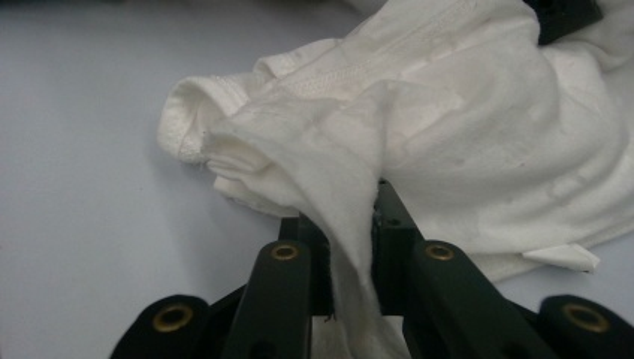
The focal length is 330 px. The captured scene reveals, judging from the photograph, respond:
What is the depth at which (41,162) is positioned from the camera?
127mm

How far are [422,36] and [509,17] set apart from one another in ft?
0.09

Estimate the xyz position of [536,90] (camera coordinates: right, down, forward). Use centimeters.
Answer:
(6.5, -2.6, 9.6)

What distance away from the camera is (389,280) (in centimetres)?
7.6

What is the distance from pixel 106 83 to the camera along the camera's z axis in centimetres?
15.1

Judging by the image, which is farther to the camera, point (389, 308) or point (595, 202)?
point (595, 202)

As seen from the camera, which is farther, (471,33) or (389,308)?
(471,33)

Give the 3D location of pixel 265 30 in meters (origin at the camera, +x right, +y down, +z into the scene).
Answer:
(-0.028, -0.083, 0.181)

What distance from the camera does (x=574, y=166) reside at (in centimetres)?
9.7

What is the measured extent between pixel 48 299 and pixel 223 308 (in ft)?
0.26

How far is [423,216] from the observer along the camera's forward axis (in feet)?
0.32

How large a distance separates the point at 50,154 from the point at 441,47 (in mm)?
157

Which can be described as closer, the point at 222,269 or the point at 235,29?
the point at 222,269

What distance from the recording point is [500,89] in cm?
9.5

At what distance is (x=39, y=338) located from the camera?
97mm

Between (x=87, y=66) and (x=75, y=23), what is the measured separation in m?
0.04

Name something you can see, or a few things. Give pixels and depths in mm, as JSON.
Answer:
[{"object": "cloth", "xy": [462, 127], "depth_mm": 94}]

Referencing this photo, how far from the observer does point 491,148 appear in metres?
0.09
